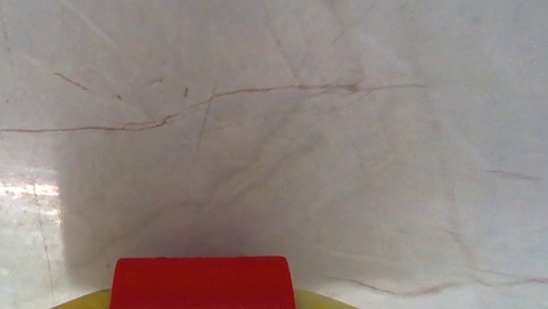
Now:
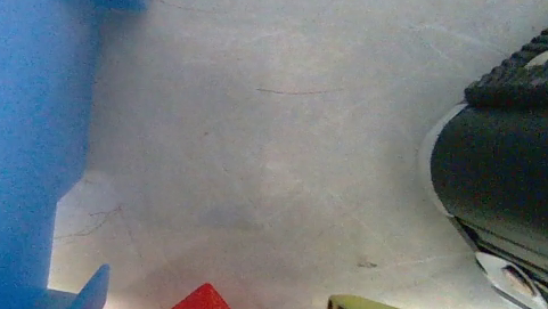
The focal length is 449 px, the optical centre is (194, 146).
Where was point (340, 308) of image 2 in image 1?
on the gripper
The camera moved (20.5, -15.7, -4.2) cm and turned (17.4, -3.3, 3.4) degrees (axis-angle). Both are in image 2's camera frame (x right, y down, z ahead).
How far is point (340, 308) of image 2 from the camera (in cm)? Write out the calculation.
Same point in image 1: it moves with the camera, so can't triangulate
Depth by eye ≈ 8.2 cm
